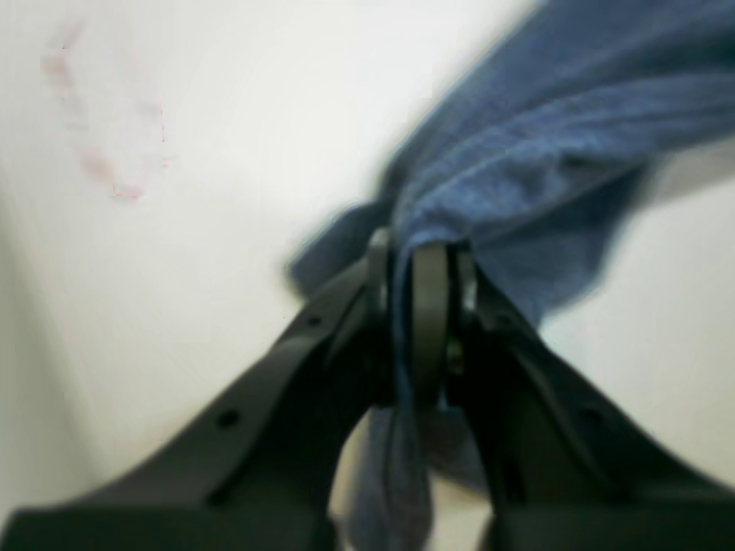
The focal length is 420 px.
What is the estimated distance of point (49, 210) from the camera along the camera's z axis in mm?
432

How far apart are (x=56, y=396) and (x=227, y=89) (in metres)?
0.375

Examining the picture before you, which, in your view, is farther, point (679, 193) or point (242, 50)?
point (242, 50)

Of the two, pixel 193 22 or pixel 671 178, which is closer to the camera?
pixel 671 178

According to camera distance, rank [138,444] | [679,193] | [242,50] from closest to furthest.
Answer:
1. [679,193]
2. [242,50]
3. [138,444]

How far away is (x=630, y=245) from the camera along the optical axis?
163mm

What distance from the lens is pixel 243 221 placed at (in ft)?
0.986

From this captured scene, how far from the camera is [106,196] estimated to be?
0.379 m

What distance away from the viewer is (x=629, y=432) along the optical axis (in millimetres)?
56

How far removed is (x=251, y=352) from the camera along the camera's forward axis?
0.312 meters

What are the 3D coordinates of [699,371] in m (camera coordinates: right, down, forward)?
(0.136, 0.039, 0.155)

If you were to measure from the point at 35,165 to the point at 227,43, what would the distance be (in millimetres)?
272

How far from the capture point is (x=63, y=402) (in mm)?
463

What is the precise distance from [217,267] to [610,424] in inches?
11.88

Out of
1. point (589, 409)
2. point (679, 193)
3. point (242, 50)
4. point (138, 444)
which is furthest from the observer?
point (138, 444)

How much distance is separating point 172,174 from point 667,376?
0.340m

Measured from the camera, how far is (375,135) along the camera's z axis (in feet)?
0.779

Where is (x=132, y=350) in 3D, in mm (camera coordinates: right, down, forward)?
(-203, 65, 388)

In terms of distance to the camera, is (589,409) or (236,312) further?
(236,312)

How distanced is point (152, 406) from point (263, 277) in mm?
180

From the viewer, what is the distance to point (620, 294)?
0.553 ft

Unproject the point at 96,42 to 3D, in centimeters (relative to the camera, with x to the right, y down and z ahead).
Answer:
(-22.1, -19.2, 36.9)

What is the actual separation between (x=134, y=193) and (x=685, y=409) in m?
0.394
